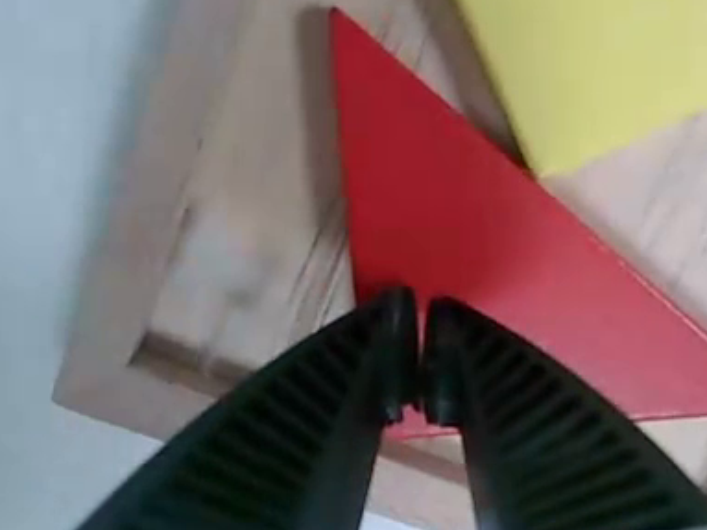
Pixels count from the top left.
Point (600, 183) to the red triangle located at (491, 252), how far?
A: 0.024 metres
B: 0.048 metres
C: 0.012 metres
A

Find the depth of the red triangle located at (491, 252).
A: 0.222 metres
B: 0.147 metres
B

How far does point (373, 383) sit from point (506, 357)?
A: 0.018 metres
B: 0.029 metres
A

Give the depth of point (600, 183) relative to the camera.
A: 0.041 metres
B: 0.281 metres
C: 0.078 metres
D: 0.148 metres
D

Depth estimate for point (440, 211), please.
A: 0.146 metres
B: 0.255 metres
A

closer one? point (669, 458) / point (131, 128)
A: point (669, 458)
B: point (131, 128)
A

